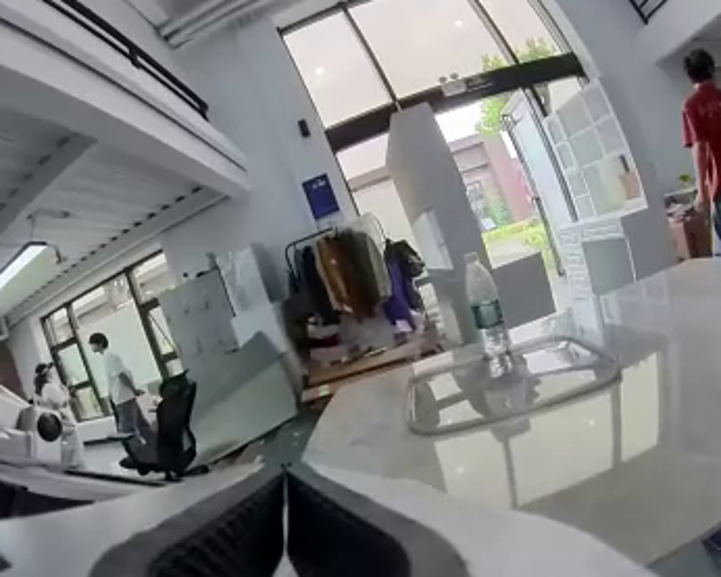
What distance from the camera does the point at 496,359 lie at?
0.68m

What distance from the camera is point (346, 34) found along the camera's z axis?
140.02 inches

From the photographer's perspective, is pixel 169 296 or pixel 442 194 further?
pixel 169 296

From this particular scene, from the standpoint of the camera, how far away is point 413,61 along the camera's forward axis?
3.60 m

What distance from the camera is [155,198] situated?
306.1cm

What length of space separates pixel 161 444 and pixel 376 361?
6.243 ft

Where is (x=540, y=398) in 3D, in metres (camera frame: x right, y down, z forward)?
(0.288, 0.166, 0.466)

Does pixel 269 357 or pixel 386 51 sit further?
pixel 386 51

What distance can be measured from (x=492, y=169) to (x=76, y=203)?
4.87 meters

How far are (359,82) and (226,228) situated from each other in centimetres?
243.8

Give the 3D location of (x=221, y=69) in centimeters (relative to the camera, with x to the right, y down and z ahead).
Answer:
(-163.0, -287.4, 335.9)

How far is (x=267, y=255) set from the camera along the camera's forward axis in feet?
11.26

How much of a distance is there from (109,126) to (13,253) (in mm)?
2555

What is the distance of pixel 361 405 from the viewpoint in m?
0.67

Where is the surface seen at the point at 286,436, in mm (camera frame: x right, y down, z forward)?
(-550, 1175, 2278)

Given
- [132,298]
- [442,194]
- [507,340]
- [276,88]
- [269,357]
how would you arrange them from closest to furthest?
1. [507,340]
2. [442,194]
3. [269,357]
4. [276,88]
5. [132,298]

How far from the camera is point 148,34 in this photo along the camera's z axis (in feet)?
8.80

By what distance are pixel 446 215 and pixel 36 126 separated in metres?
2.73

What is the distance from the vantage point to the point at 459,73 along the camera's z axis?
3.59 meters

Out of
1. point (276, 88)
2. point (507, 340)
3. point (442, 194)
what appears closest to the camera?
point (507, 340)

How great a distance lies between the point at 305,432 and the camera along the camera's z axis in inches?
87.35

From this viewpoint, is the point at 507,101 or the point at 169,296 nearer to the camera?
the point at 169,296

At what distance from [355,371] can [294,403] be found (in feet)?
1.98
